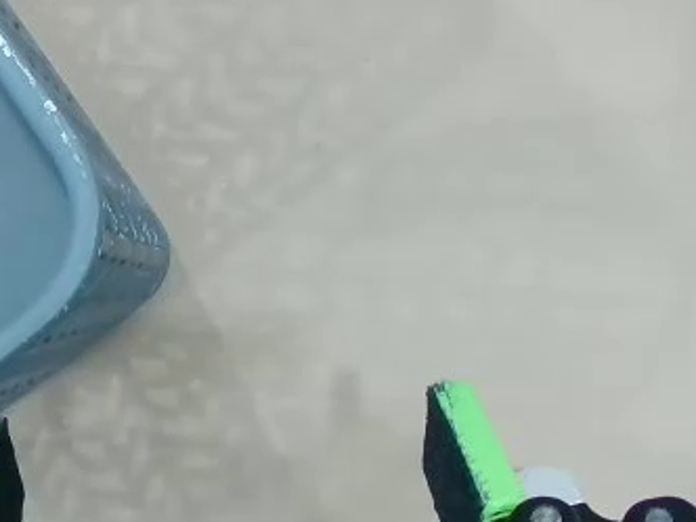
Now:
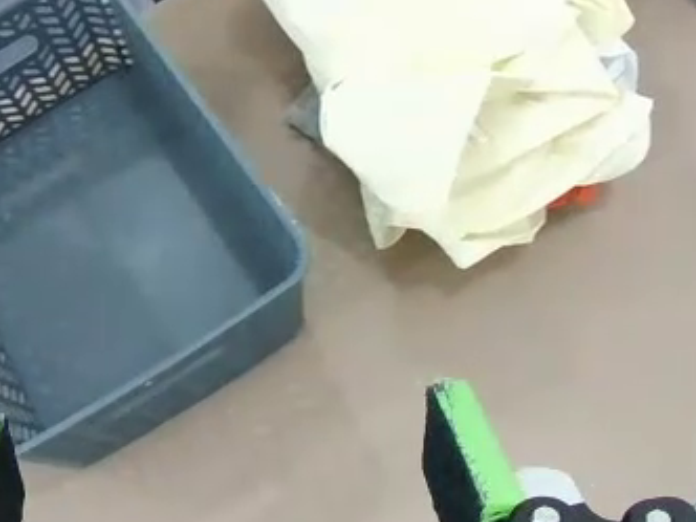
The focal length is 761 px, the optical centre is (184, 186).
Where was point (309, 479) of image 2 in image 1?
out of view
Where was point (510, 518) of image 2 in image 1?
on the gripper
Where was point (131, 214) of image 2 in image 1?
out of view
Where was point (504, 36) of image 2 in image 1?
out of view
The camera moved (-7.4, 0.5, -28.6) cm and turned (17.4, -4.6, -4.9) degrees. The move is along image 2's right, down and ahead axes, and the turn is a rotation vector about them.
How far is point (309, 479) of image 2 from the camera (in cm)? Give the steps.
Match in image 1: out of view, so can't triangulate
Depth: about 47.1 cm
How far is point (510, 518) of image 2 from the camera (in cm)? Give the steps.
Match in image 1: it moves with the camera, so can't triangulate
Depth: about 9.6 cm
